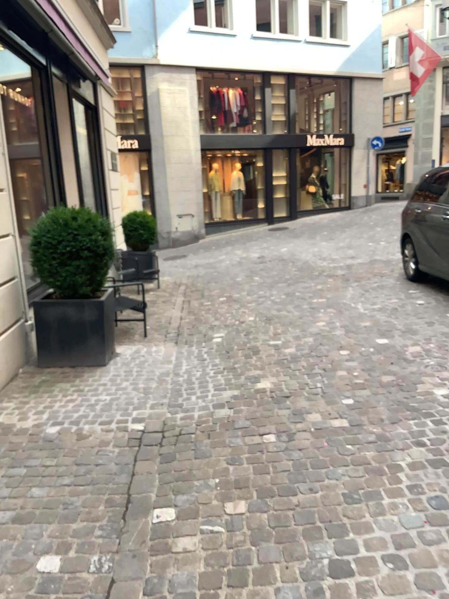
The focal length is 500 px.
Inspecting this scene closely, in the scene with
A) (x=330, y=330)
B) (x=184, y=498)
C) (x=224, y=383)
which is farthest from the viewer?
(x=330, y=330)

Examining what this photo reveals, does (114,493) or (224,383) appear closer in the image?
(114,493)

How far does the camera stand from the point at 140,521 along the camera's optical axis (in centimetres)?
223

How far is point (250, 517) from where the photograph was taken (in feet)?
7.20

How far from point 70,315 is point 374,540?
3.13 m

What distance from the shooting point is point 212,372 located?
13.4 ft

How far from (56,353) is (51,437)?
1.48 m

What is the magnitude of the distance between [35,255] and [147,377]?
4.69ft

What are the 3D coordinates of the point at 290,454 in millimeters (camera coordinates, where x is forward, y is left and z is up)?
(2666, -353, -856)

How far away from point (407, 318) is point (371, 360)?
3.90 feet

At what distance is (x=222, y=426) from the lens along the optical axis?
3090 mm

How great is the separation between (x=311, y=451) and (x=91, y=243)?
2.62 meters

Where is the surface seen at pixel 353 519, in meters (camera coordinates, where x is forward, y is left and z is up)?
(2.11, -0.55, -0.95)

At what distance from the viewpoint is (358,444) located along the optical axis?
2693mm

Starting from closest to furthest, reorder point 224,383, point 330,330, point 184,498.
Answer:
point 184,498 → point 224,383 → point 330,330

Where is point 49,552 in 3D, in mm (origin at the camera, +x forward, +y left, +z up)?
(2070, 720, -1070)

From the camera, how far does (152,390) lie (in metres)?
3.79

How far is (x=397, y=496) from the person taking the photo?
88.0 inches

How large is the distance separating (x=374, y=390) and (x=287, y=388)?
0.59 meters

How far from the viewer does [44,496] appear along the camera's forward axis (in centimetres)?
244

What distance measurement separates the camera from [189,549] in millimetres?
2043

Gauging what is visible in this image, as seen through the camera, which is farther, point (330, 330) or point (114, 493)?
point (330, 330)
